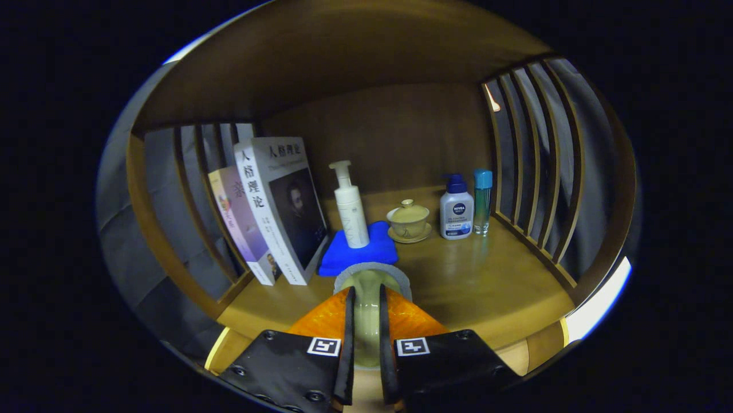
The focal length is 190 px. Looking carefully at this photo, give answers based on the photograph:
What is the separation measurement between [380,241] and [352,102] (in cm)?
33.3

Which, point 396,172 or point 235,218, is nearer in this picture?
point 235,218

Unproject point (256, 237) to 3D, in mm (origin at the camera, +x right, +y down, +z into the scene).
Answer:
(-189, 44, 271)

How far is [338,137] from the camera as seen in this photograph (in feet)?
1.198

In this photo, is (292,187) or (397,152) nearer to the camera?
(292,187)

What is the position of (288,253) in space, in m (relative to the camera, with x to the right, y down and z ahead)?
(-0.123, 0.069, 0.260)

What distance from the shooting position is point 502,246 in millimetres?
273

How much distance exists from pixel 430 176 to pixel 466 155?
0.096 metres

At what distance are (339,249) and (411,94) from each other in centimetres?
38.5

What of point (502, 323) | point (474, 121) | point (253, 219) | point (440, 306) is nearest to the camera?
point (502, 323)

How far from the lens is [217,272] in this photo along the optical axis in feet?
1.877

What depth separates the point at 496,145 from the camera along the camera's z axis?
0.958 feet

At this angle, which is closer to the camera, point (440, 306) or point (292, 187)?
point (440, 306)

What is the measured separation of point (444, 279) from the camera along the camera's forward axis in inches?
9.60

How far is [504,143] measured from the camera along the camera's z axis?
0.274 meters

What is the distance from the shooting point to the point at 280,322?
0.669ft

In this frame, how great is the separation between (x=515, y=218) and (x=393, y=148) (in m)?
0.293

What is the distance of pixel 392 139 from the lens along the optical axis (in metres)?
0.354

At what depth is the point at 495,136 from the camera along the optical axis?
28.4 centimetres

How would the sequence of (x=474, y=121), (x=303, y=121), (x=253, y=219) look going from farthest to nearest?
(x=303, y=121)
(x=474, y=121)
(x=253, y=219)

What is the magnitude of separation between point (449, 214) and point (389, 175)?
0.159m

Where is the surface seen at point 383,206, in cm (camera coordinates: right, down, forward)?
(2.9, -2.0, 41.7)

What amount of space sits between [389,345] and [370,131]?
0.390 meters
